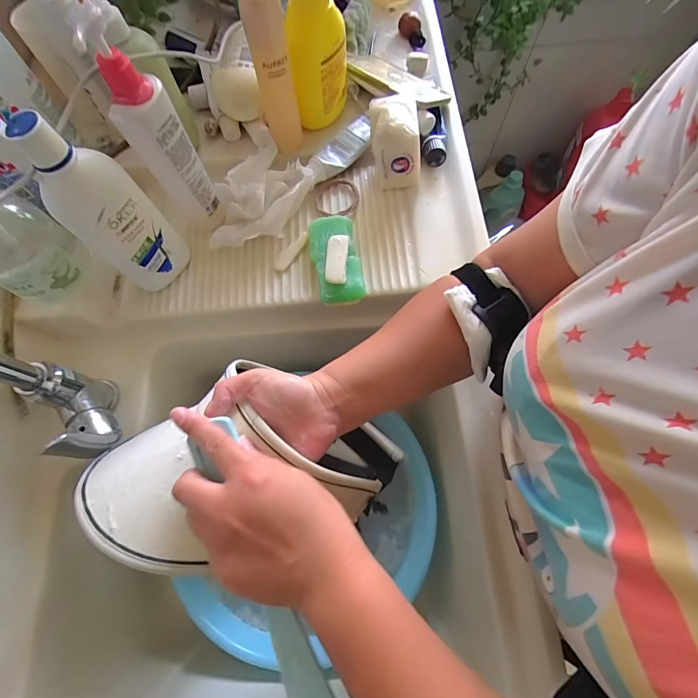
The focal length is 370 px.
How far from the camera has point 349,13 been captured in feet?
1.72

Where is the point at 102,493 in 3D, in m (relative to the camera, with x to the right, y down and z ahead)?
(-0.197, 0.116, 0.297)

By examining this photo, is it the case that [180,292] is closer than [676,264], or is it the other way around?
[676,264]

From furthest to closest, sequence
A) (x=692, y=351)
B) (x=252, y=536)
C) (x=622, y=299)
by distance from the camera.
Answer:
(x=252, y=536), (x=622, y=299), (x=692, y=351)

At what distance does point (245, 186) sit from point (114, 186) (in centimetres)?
14.1

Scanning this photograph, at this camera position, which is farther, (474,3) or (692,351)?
(474,3)

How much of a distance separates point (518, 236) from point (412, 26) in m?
0.48

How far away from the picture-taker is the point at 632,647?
164 mm

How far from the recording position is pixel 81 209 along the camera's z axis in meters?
0.33

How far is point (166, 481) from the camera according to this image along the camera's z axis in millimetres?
290

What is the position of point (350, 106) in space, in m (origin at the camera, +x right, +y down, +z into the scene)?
(0.002, -0.344, 0.524)

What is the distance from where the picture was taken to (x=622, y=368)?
179mm

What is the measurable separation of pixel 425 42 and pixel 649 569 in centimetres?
68.4

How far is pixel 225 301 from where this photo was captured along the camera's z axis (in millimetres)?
434

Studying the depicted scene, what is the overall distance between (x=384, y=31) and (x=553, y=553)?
0.73 metres

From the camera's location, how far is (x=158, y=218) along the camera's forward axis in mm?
395

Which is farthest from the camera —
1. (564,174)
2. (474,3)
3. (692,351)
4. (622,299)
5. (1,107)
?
(564,174)

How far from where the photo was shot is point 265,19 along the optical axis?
0.35 m

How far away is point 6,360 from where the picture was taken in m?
0.32

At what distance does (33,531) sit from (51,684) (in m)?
0.15

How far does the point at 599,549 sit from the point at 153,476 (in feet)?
0.98

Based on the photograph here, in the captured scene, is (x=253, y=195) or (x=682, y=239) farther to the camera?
(x=253, y=195)

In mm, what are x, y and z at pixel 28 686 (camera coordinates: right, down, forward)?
(-308, 324, 355)
